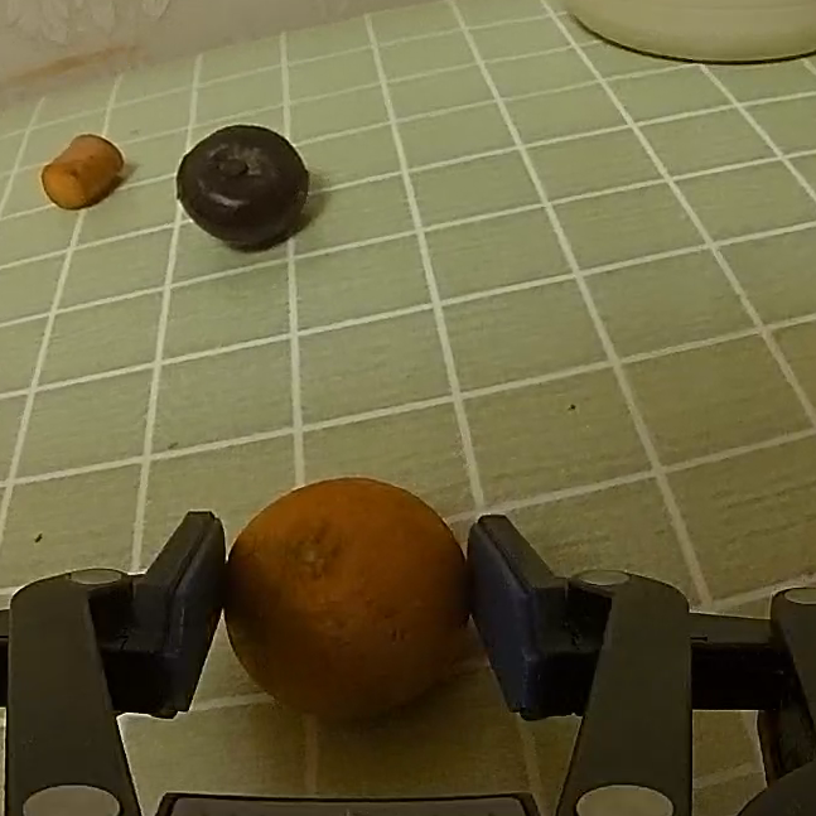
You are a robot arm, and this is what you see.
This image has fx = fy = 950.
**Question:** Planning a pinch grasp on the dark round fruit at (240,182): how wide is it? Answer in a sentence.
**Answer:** The dark round fruit at (240,182) has a width of 4.0 centimeters.

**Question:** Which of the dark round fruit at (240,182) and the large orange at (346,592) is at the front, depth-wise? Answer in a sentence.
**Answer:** Of the dark round fruit at (240,182) and the large orange at (346,592), the shallower in depth is the large orange.

